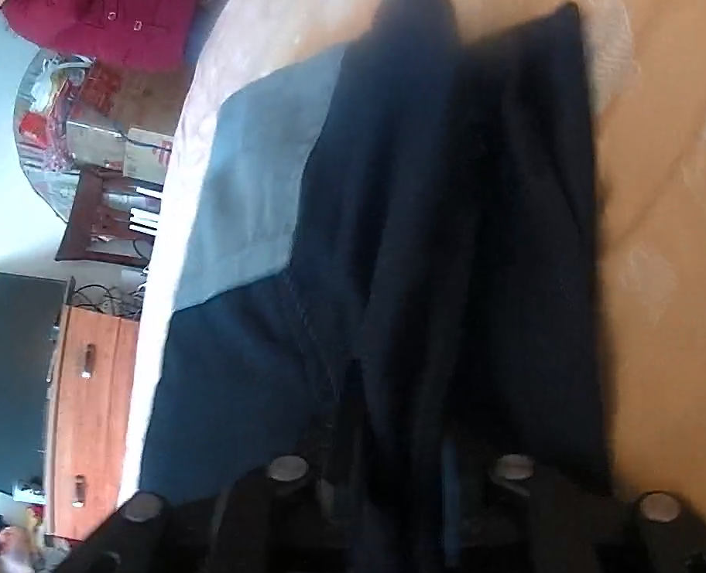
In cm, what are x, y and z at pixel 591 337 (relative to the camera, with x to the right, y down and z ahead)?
(4.8, 1.1, 8.7)

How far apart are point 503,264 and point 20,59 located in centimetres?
287.4

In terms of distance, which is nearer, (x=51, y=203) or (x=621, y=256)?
(x=621, y=256)

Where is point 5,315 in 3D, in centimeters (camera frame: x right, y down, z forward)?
(-140.1, 12.5, 155.0)

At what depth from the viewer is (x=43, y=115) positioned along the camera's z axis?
1.703 m

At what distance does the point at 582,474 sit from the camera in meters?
0.082

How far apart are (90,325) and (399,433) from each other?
1641 mm

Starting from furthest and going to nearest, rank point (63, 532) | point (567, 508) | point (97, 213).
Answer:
point (97, 213), point (63, 532), point (567, 508)

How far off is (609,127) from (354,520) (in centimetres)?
9.8

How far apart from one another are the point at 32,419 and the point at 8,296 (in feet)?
1.678

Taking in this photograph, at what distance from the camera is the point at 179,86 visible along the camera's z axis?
1780mm

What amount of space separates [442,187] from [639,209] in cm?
5.1

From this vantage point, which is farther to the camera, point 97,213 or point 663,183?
point 97,213

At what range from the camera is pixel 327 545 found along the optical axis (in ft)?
0.230

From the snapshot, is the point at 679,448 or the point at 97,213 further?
the point at 97,213

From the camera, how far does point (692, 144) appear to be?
0.074m

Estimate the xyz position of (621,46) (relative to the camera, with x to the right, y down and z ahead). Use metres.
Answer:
(0.063, -0.058, 0.091)

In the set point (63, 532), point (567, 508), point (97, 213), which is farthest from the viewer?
point (97, 213)

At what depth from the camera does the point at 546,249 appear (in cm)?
10.0

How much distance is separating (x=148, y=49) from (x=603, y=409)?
177.1 cm

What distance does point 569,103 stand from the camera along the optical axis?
0.101 m

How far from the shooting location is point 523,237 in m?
0.106

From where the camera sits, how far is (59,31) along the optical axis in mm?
1257
